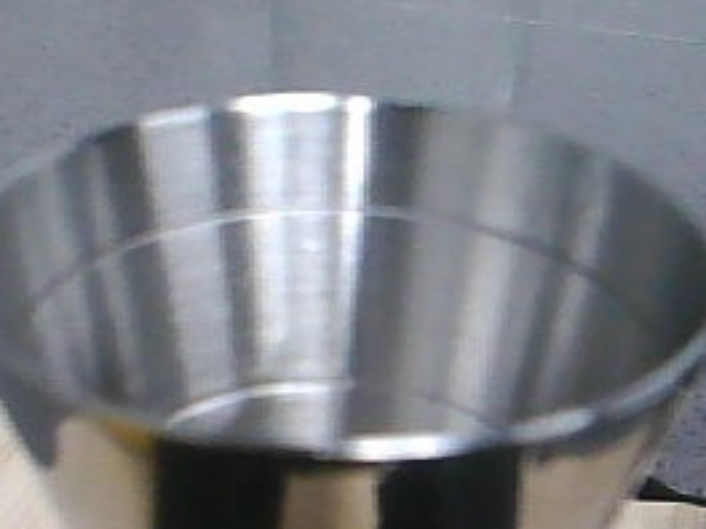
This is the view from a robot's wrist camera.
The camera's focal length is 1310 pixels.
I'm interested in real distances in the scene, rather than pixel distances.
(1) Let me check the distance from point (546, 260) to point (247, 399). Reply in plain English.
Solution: ~0.027 m
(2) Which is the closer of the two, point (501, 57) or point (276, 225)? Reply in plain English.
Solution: Point (276, 225) is nearer.
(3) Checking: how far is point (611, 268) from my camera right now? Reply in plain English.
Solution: Its depth is about 0.095 m.
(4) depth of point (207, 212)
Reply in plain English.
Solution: That's 0.102 m.
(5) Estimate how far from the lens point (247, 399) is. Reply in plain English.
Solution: 0.108 m from the camera.
